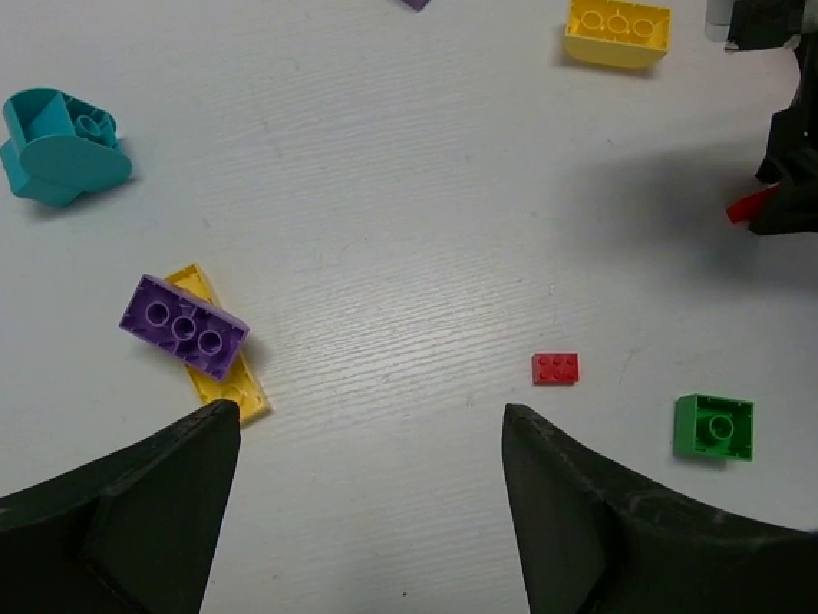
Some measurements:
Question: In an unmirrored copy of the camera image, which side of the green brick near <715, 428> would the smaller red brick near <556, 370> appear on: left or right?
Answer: left

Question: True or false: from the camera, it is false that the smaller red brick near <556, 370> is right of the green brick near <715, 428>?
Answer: true

